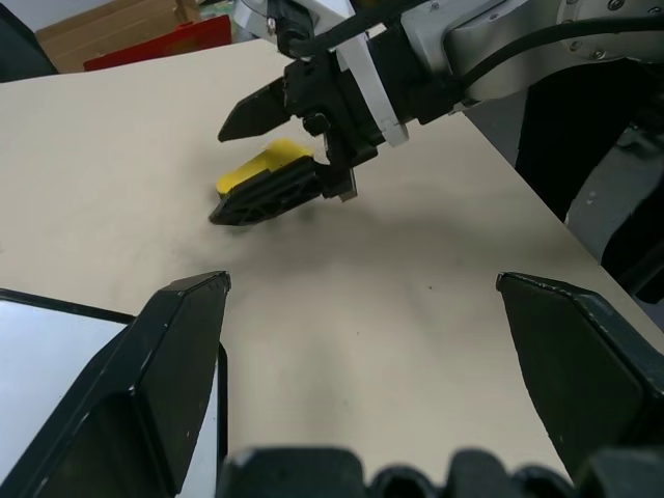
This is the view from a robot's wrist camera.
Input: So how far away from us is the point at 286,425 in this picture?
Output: 7.2 inches
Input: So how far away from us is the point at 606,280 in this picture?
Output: 8.8 inches
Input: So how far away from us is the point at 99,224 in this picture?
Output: 11.3 inches
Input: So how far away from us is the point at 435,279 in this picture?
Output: 9.0 inches
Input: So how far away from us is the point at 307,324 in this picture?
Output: 8.6 inches
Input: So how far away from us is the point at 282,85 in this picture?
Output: 10.0 inches
